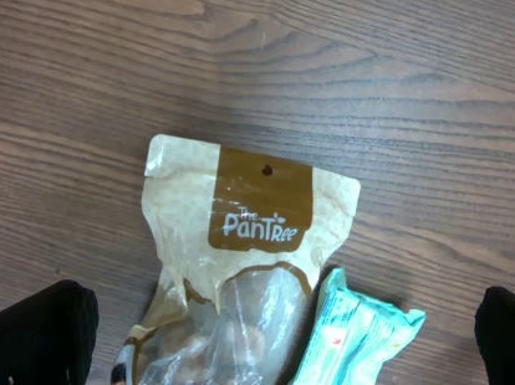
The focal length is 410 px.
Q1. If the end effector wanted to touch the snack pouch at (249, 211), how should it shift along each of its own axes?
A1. It's 0.8 in to the left, 2.6 in down and 5.6 in forward in the gripper's frame.

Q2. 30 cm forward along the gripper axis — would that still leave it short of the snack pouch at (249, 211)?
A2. No

